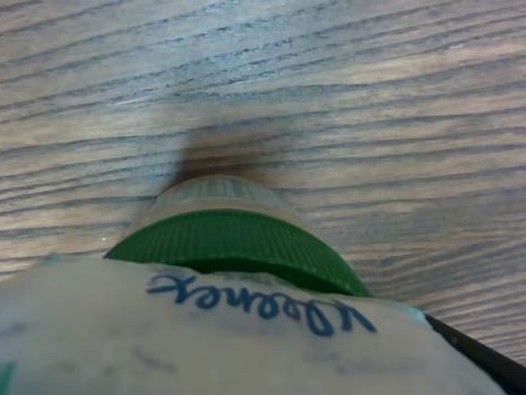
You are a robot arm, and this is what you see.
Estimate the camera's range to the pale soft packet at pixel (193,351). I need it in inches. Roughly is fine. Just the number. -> 2
